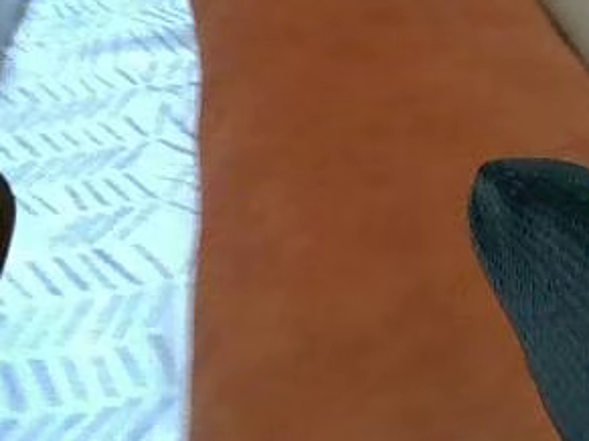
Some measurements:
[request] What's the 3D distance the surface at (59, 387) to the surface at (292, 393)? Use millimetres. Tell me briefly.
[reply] The distance is about 164mm.
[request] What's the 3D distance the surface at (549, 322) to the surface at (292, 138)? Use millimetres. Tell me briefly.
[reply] The distance is about 315mm.
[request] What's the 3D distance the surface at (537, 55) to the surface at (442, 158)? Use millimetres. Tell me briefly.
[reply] The distance is about 104mm.
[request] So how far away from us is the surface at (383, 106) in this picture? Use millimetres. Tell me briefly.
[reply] Somewhere near 402mm.
